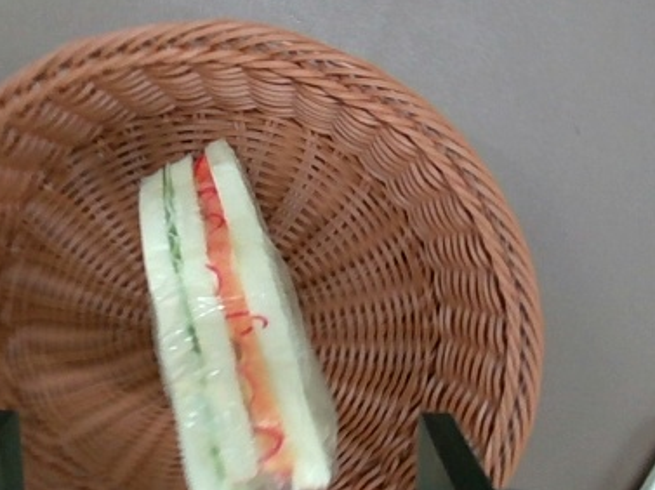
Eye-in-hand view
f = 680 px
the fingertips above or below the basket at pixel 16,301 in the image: below
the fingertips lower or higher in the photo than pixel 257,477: higher
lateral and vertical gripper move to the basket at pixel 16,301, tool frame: 5 inches to the left, then 1 inch down
